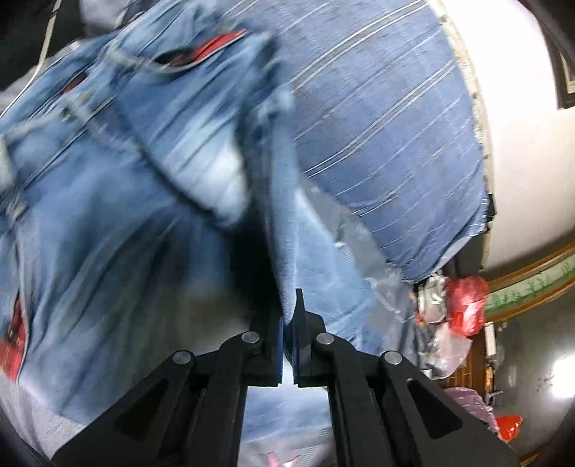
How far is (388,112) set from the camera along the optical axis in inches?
10.86

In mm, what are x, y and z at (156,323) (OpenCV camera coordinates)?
(-84, 56, 120)

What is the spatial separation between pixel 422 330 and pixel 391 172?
2.002ft

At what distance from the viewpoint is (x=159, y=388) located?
47 millimetres

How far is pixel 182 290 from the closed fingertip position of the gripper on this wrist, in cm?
7.0

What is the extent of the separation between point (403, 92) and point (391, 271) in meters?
0.447

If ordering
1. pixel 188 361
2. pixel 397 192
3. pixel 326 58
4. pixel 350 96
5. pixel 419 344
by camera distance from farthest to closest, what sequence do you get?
pixel 419 344 → pixel 397 192 → pixel 350 96 → pixel 326 58 → pixel 188 361

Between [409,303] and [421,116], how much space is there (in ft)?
1.951

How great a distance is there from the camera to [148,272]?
0.418ft

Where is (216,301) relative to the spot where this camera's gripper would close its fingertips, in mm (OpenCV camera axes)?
(-47, 9, 14)

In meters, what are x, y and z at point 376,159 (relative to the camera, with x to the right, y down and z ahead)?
(0.151, -0.131, 0.331)

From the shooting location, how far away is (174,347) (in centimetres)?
12.0

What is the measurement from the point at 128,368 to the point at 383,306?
1.557 ft

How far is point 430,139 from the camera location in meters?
0.311

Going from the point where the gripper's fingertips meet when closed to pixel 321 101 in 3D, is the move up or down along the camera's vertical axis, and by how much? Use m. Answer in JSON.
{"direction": "up", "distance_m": 0.223}

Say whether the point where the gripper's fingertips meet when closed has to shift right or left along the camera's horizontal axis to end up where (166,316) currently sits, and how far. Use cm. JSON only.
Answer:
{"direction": "left", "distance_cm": 7.8}

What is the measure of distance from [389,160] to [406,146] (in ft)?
0.140

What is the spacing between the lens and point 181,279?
5.47 inches

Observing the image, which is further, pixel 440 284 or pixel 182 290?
pixel 440 284

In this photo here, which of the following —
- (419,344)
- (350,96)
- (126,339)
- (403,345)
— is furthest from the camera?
(419,344)

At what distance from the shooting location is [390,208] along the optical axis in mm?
406

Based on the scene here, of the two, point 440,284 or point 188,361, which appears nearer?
point 188,361

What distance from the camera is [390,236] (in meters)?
0.470

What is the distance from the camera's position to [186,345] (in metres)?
0.124

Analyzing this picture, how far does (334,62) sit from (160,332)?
1.136 feet

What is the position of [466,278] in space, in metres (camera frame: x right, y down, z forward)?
(0.779, 0.177, 0.705)

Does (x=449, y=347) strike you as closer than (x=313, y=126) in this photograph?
No
